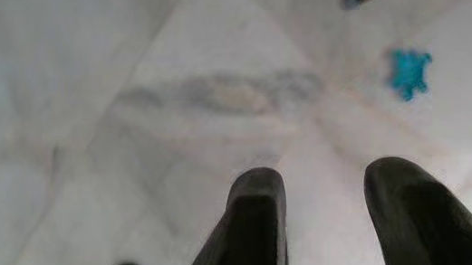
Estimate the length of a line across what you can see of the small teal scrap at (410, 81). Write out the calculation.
True size: about 9.1 cm
Edge pixels: (409, 100), (412, 50)
Apparent size = sqrt((412 - 409)^2 + (100 - 50)^2) = 50 px
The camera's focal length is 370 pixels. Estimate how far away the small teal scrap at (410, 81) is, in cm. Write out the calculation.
Distance = focal length * true size / apparent size = 370 * 9.1 / 50 = 67.3 cm
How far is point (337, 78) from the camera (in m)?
0.658
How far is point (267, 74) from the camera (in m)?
0.664
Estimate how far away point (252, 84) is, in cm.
66.4
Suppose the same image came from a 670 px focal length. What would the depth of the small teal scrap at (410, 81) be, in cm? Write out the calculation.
Distance = focal length * true size / apparent size = 670 * 9.1 / 50 = 121.9 cm
